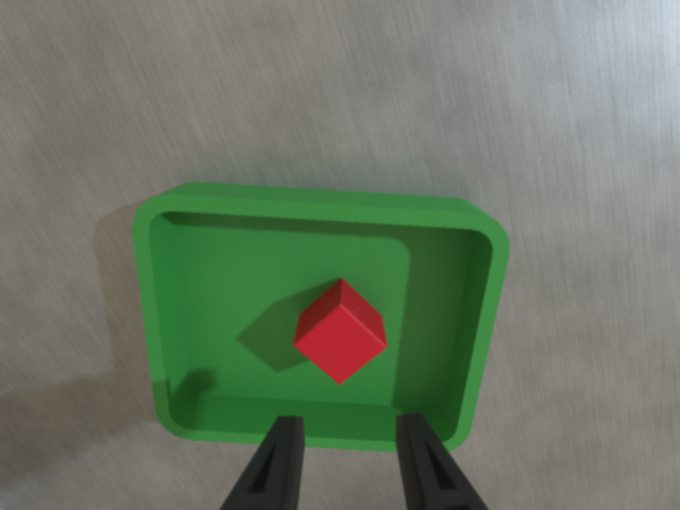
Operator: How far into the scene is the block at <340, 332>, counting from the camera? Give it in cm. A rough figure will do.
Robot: ~15 centimeters
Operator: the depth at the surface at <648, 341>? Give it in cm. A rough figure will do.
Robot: ~18 centimeters
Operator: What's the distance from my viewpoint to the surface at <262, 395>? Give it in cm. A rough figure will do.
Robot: ~19 centimeters
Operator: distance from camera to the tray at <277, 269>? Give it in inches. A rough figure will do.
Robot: ~7 inches
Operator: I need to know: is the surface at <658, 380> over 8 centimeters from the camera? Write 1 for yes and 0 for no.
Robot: 1
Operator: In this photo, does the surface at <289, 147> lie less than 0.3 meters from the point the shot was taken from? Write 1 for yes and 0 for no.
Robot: 1
